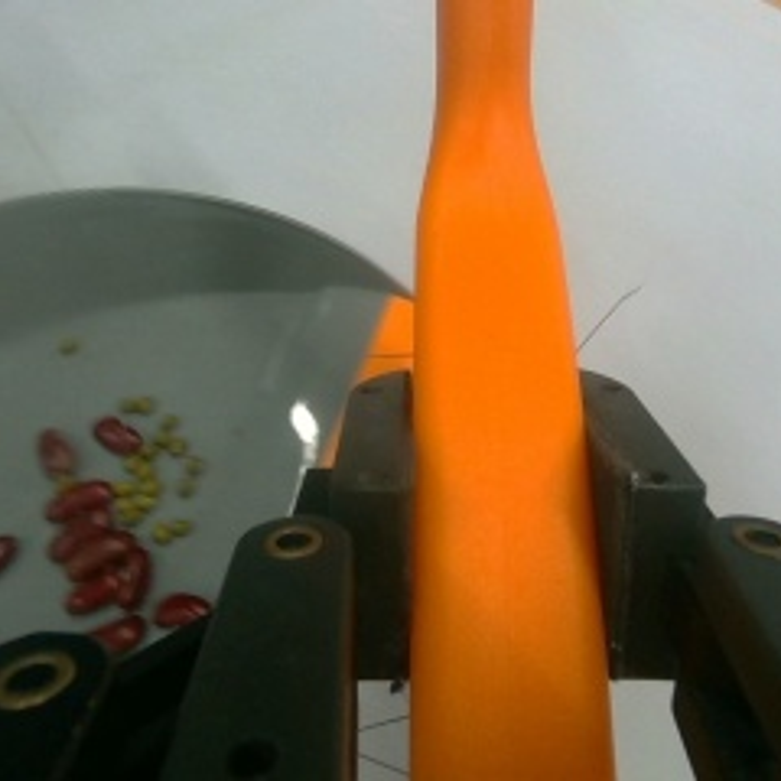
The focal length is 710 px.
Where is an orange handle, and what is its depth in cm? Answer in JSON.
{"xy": [512, 691], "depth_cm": 7.4}
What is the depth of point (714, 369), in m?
0.210
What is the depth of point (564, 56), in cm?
28.7
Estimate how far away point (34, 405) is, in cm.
20.3
